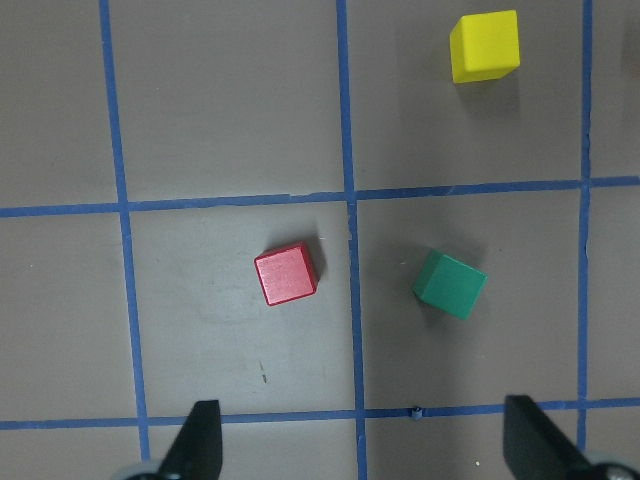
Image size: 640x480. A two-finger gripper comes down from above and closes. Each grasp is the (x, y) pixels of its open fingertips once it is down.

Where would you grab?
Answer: [[433, 309], [457, 251]]

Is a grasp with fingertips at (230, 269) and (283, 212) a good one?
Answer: No

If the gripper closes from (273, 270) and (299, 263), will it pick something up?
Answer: No

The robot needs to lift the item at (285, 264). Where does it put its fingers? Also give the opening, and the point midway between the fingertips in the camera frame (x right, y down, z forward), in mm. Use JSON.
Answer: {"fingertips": [[254, 280], [321, 260]], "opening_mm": 71, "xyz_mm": [-36, 29, 469]}

